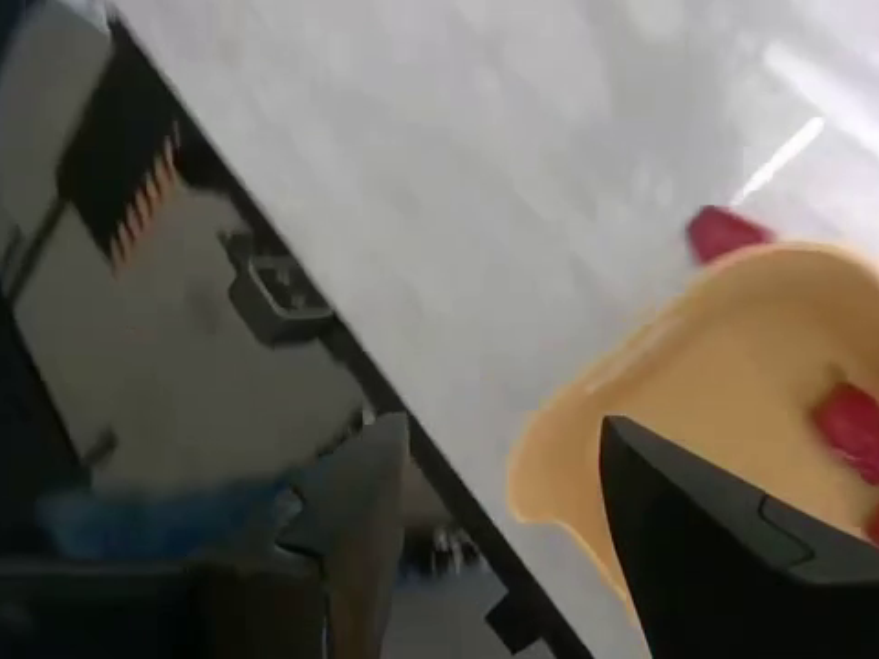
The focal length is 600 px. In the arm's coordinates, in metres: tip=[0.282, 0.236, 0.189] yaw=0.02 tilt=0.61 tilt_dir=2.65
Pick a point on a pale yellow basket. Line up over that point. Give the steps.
Pale yellow basket: pixel (726, 396)
Where the gripper would land: (691, 348)
Offset right in the picture: about 0.015 m
Offset up in the picture: about -0.020 m
Picture right, in the arm's axes = (cos(yaw), sin(yaw)) = (cos(0.02), sin(0.02)) = (1.000, 0.020)
Picture up, in the arm's axes = (-sin(yaw), cos(yaw)) = (-0.020, 1.000)
Move = offset right * picture right + offset up * picture up = 0.015 * (1.000, 0.020) + (-0.020) * (-0.020, 1.000) = (0.015, -0.020) m
New position = tip + move = (0.282, 0.236) + (0.015, -0.020) = (0.297, 0.216) m
Distance to move = sqrt(0.015^2 + (-0.020)^2) = 0.025 m
Already lined up (within 0.02 m)? 0.025 >= 0.02, so no
